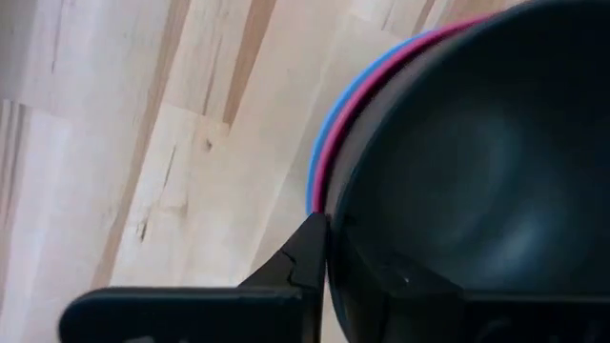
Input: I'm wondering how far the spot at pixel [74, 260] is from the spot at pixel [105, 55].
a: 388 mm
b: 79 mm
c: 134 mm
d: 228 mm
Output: c: 134 mm
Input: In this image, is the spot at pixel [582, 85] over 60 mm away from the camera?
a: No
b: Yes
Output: b: Yes
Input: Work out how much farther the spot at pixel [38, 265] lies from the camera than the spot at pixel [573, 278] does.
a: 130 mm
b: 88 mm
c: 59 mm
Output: c: 59 mm
